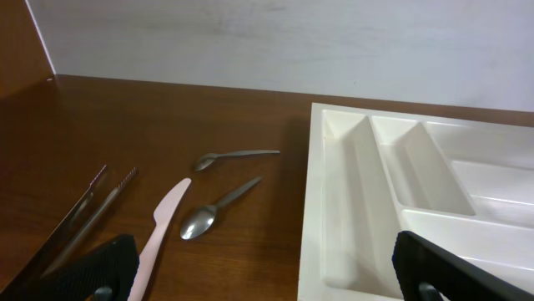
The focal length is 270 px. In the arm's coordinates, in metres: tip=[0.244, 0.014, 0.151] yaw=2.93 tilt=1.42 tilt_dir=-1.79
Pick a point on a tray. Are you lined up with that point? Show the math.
Tray: at (427, 175)
Where the gripper would land, going straight down: below the image
Error right in the image ≈ 0.232 m
Error up in the image ≈ 0.230 m
Image right, in the arm's axes = (cos(yaw), sin(yaw)) = (cos(2.93), sin(2.93)) = (-0.978, 0.210)
Image up, in the arm's axes = (-sin(yaw), cos(yaw)) = (-0.210, -0.978)
Move = error right × image right + error up × image up = 0.232 × (-0.978, 0.210) + 0.230 × (-0.210, -0.978) = (-0.275, -0.176) m
Target = tip + move = (0.244, 0.014) + (-0.275, -0.176) = (-0.031, -0.162) m
Length of the move = √((-0.275)² + (-0.176)²) = 0.326 m
Lined up (within 0.02 m)? 0.326 ≥ 0.02, so no
